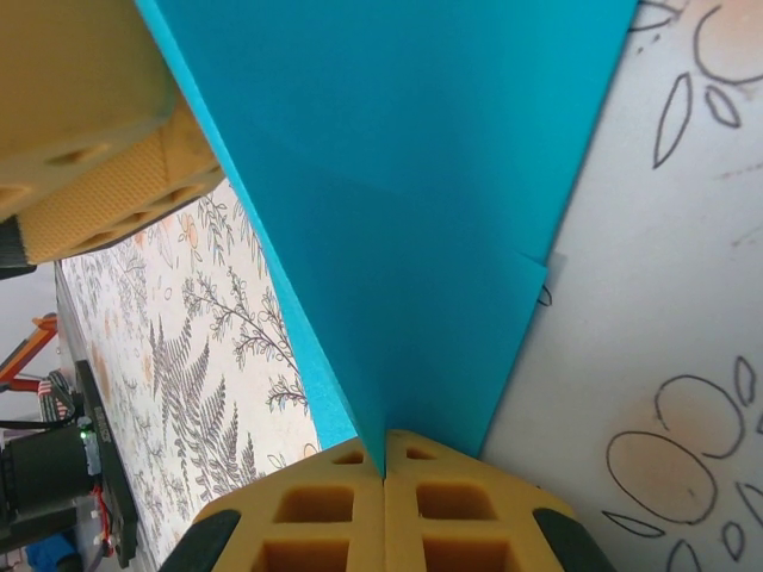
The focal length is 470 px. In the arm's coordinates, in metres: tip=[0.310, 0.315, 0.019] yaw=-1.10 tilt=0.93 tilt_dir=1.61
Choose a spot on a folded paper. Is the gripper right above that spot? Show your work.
Folded paper: at (404, 216)
Spot straight below the gripper: (408, 447)
Offset right in the image ≈ 0.017 m
Offset up in the image ≈ 0.046 m
Image right, in the arm's axes = (cos(yaw), sin(yaw)) = (cos(-1.10), sin(-1.10)) = (0.454, -0.891)
Image up, in the arm's axes = (-sin(yaw), cos(yaw)) = (0.891, 0.454)
Move = offset right × image right + offset up × image up = 0.017 × (0.454, -0.891) + 0.046 × (0.891, 0.454) = (0.049, 0.006) m
Target = tip + move = (0.310, 0.315) + (0.049, 0.006) = (0.359, 0.321) m
Distance to move = √(0.049² + 0.006²) = 0.049 m
Lined up (within 0.02 m)? 0.049 ≥ 0.02, so no
